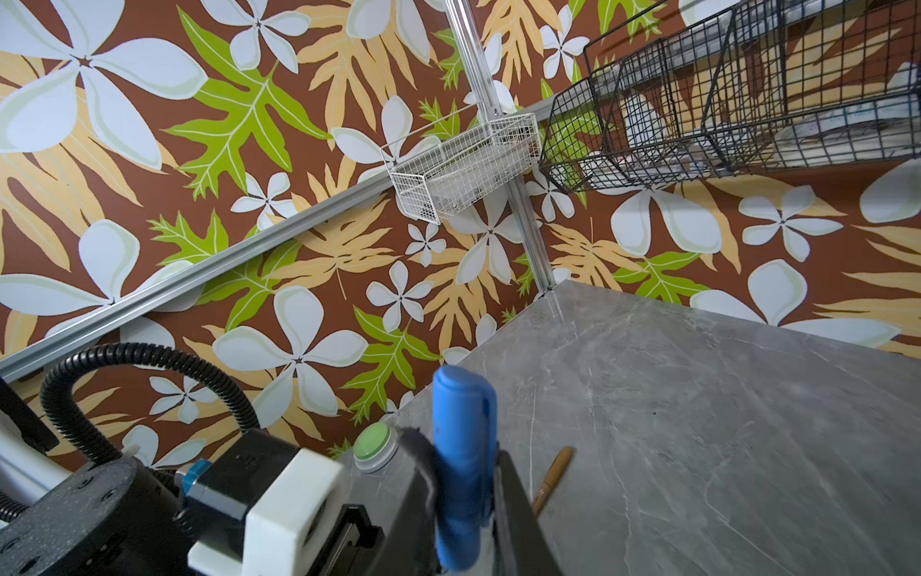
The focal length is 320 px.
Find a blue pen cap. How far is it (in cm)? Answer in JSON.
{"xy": [462, 390], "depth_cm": 7.9}
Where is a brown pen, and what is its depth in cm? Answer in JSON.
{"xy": [564, 457], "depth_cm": 44.2}
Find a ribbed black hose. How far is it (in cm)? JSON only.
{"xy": [88, 437], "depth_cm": 16.1}
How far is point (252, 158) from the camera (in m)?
0.550
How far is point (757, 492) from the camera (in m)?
0.332
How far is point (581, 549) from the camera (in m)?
0.355
